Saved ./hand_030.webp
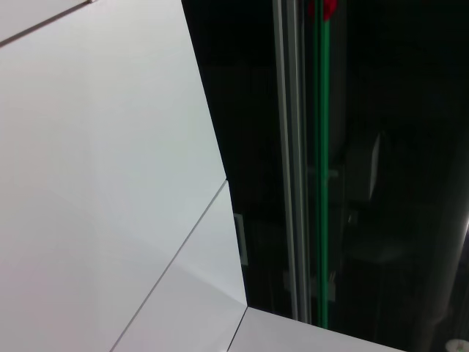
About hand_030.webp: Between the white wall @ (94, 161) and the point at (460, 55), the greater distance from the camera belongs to the point at (460, 55).
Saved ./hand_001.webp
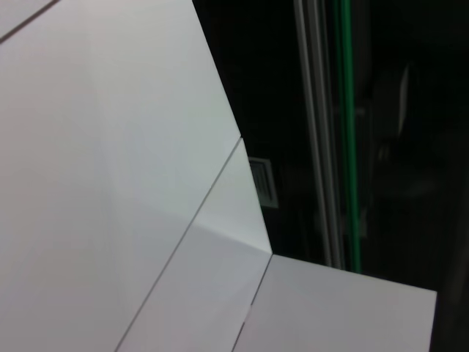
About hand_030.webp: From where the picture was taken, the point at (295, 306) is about 11.2 feet away.
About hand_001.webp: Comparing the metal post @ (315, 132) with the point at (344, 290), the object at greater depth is the metal post @ (315, 132).
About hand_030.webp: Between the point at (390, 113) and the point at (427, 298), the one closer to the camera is the point at (390, 113).
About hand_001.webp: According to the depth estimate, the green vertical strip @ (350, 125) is 9.1 feet from the camera.
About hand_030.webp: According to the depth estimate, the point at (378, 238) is 10.2 feet from the camera.
